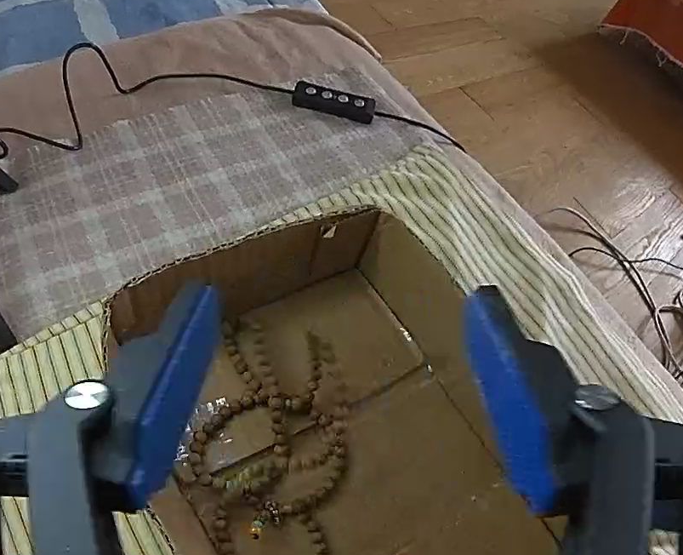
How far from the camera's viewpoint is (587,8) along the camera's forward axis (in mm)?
1448

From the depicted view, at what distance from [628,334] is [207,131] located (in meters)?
0.362

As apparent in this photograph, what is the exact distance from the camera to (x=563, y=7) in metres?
1.399

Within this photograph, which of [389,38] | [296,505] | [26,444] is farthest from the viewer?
[389,38]

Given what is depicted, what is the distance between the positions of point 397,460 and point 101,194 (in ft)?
0.833

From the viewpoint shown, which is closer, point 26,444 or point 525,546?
point 26,444

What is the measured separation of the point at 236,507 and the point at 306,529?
0.036 metres

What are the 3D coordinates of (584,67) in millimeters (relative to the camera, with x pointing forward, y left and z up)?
(1203, -656, 527)

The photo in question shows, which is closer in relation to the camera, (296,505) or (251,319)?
(296,505)

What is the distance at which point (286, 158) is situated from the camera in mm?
383

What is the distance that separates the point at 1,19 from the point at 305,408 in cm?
51.0

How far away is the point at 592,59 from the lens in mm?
1245

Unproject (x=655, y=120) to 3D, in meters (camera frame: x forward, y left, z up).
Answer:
(1.140, -0.821, 0.364)

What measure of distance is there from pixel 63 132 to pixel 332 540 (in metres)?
0.336

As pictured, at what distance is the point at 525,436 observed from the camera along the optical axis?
0.079 meters

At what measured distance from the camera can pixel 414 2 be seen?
1208 millimetres

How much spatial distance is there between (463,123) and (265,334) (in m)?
0.803

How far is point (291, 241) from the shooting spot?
0.276 metres

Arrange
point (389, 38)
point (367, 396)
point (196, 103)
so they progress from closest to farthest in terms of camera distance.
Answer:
point (367, 396) < point (196, 103) < point (389, 38)

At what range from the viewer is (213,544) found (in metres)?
0.229

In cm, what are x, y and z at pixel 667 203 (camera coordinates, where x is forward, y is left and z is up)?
(96.9, -70.3, 12.2)

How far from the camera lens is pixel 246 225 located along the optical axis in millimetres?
343

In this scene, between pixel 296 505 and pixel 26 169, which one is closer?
pixel 296 505
